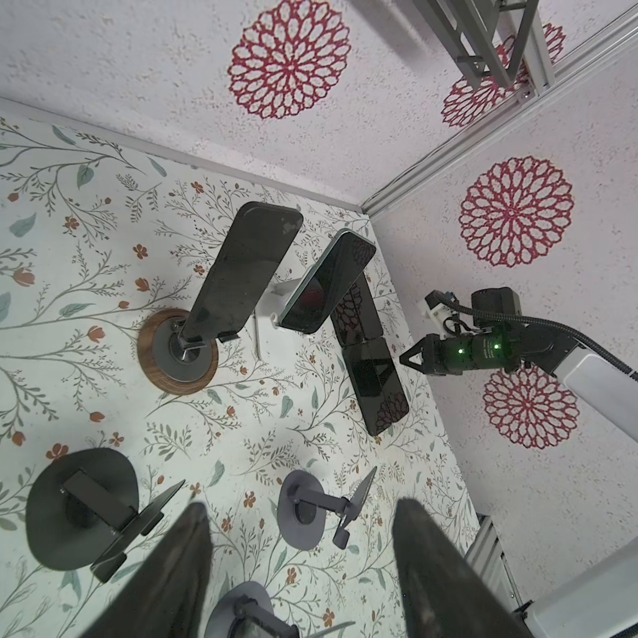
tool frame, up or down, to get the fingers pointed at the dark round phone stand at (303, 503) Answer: down
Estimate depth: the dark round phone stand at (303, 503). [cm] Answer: 44.3 centimeters
